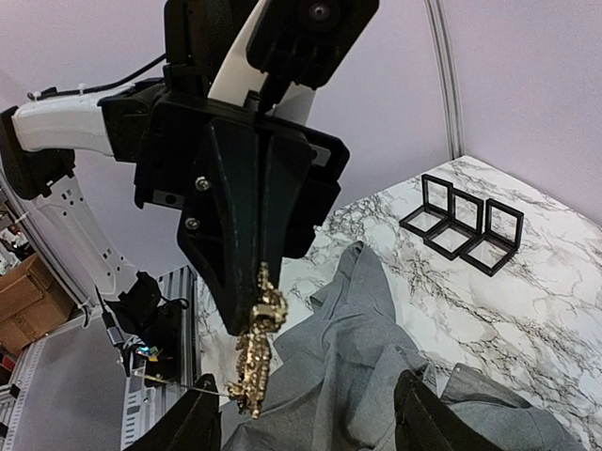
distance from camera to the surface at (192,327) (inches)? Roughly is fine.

roughly 21 inches

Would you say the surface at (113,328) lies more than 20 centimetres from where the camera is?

yes

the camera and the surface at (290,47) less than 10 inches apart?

yes

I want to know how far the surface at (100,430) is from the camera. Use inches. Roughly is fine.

roughly 15 inches

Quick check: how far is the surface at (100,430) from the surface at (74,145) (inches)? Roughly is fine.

roughly 18 inches

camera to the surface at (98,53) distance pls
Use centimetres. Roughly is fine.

roughly 45 centimetres

